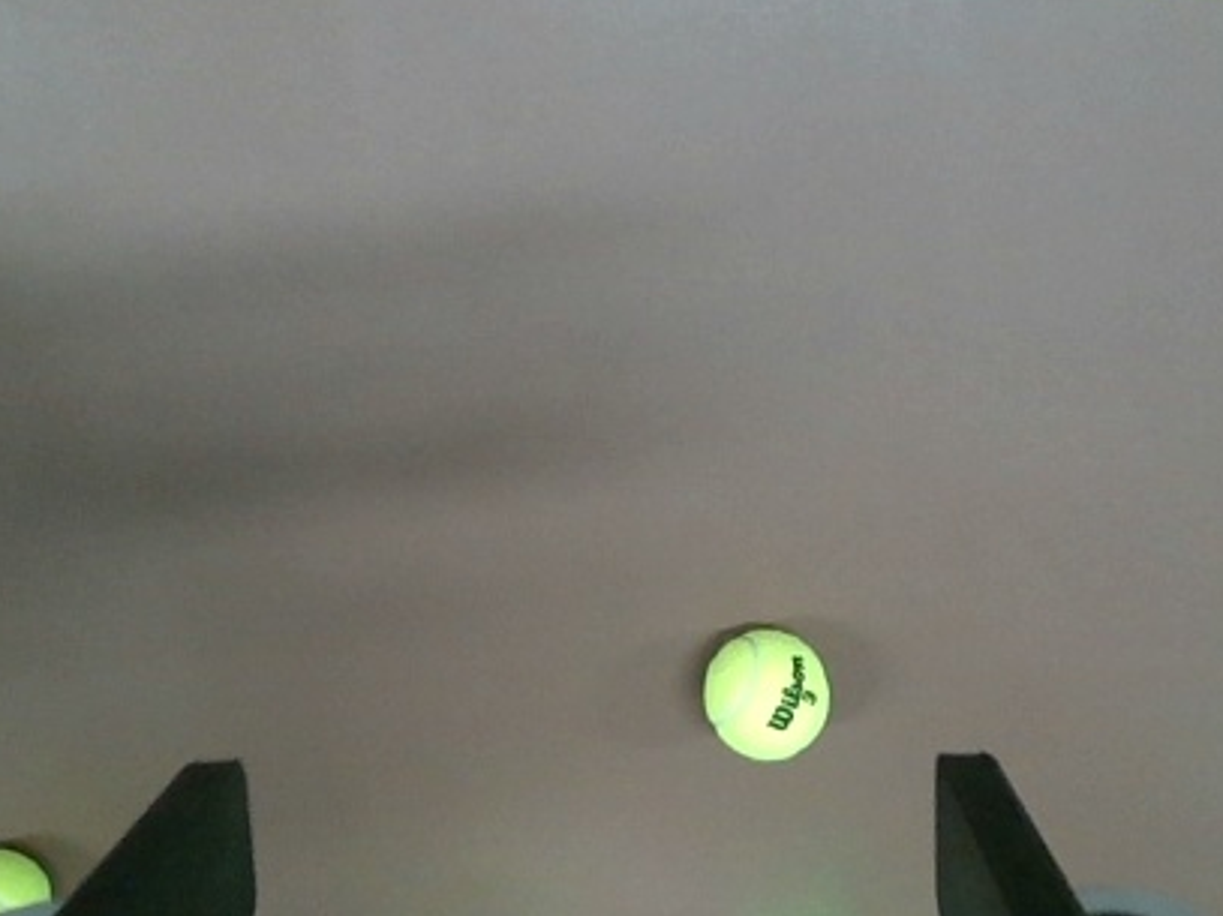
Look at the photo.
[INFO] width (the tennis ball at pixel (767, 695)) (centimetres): 7.0
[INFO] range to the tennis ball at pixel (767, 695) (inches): 24.3
